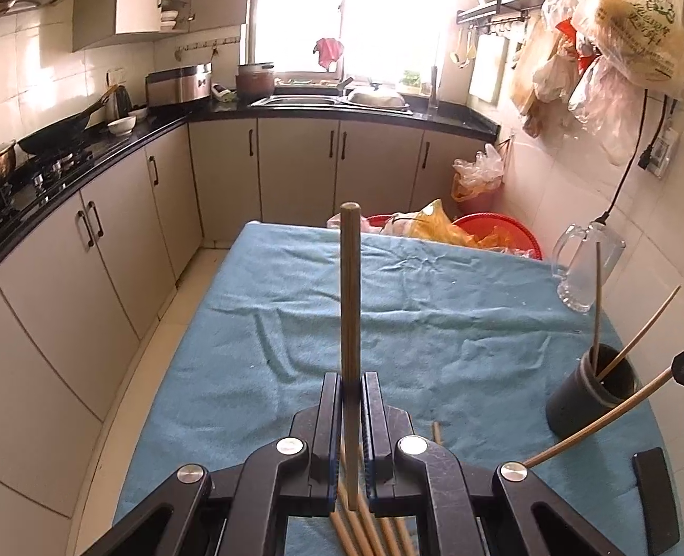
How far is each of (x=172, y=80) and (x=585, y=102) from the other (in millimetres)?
1540

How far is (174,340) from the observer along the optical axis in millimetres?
1247

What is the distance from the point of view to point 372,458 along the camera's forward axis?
7.2cm

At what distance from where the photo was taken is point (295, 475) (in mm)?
67

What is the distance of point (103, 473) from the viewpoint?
73.5 centimetres

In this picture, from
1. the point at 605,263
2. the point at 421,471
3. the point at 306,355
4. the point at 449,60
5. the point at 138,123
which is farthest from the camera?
the point at 449,60

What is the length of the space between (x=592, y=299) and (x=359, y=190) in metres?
1.191

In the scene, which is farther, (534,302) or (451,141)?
(451,141)

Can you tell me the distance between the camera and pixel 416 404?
1.077 feet

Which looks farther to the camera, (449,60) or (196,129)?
(449,60)

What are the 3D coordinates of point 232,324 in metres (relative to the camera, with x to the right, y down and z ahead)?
(-0.141, 0.058, 0.395)

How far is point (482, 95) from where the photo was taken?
131.3 centimetres

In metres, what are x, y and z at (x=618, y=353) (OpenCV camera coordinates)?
(0.325, 0.083, 0.269)

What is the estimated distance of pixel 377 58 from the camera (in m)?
1.572

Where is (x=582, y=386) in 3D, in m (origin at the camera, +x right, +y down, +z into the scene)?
(0.255, 0.112, 0.259)

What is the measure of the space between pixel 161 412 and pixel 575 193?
103.8 centimetres

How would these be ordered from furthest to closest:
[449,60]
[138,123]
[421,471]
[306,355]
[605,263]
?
[449,60], [138,123], [605,263], [306,355], [421,471]

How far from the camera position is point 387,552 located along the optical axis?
203 mm

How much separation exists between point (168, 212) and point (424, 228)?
110.4 centimetres

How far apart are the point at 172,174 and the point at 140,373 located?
0.864m

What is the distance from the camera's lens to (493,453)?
28.1cm

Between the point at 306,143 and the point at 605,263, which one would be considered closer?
the point at 605,263

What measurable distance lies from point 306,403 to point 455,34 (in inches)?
75.64
